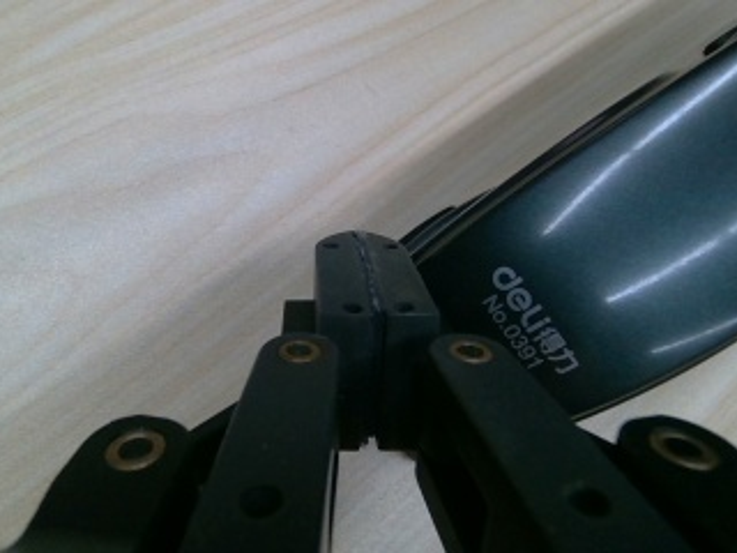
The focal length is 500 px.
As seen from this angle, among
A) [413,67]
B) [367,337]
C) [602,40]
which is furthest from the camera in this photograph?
[602,40]

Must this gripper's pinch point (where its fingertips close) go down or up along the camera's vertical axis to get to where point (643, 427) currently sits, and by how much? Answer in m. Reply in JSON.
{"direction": "down", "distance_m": 0.017}

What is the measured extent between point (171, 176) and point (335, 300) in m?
0.067

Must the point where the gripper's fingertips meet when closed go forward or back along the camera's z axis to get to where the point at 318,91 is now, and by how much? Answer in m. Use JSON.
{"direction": "forward", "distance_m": 0.034}

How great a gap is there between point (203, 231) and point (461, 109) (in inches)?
3.49

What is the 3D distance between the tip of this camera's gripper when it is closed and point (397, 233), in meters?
0.033

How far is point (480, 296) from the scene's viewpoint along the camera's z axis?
4.08 inches

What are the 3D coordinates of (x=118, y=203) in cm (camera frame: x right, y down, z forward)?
(-6.3, -1.8, 12.0)

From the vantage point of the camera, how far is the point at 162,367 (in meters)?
0.113

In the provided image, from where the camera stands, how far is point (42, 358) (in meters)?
0.106

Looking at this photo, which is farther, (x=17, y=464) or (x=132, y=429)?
(x=17, y=464)

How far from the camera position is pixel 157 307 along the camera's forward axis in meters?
0.117

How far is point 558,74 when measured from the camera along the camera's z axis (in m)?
0.175

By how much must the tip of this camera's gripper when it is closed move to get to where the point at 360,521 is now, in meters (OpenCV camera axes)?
(-0.001, 0.056, 0.006)

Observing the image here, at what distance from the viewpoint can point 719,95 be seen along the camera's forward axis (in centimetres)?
9.6

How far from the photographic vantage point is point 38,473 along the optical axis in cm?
10.0

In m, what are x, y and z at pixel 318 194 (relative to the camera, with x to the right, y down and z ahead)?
(-0.014, -0.022, 0.137)

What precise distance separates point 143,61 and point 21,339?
80 millimetres

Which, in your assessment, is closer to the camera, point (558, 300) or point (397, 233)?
point (558, 300)

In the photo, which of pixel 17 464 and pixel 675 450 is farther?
pixel 17 464

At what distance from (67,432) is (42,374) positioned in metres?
0.014

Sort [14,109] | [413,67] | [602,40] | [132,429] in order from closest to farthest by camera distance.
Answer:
[132,429] → [14,109] → [413,67] → [602,40]

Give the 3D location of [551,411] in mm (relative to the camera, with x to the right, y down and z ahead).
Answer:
(23, 17, 66)

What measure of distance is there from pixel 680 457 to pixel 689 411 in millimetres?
108

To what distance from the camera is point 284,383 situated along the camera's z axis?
2.68 inches

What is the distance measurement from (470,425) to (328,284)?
0.038 meters

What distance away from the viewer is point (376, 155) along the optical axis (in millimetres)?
146
